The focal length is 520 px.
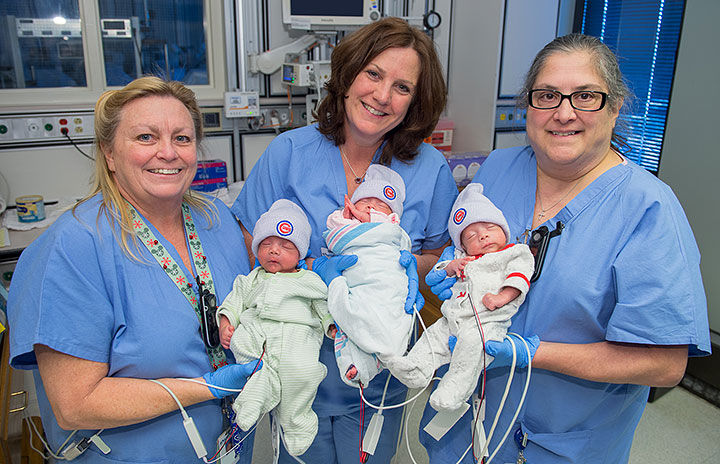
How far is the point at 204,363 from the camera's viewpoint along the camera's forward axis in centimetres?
127

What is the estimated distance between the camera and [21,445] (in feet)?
6.95

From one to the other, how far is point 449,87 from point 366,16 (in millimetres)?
908

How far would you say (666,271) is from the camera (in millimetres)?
1121

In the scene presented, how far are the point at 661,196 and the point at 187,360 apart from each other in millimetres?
1149

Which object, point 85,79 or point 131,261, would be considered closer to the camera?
point 131,261

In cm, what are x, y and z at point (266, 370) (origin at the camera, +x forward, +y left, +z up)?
(123, 22, -32)

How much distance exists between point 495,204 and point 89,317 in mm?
1039

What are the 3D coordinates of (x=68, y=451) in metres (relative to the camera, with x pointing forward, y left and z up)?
(1.20, 0.67, -0.50)

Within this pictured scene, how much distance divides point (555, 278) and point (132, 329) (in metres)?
0.96

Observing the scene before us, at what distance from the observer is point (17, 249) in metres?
2.32

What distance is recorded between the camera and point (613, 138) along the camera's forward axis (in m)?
1.38

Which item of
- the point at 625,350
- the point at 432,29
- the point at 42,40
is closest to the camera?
the point at 625,350

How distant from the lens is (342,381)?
146cm

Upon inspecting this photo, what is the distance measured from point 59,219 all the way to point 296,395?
2.23 ft

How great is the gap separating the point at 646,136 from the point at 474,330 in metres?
2.55

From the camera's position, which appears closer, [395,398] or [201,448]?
[201,448]

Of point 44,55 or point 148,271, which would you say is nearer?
point 148,271

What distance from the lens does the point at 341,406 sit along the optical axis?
1489 mm

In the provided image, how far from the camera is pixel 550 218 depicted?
4.36ft

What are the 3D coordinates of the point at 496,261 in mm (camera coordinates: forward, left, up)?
(1256, -328, -71)

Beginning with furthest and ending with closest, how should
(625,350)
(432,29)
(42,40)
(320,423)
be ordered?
(432,29) > (42,40) > (320,423) > (625,350)

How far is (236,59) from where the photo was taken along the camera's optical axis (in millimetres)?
3199
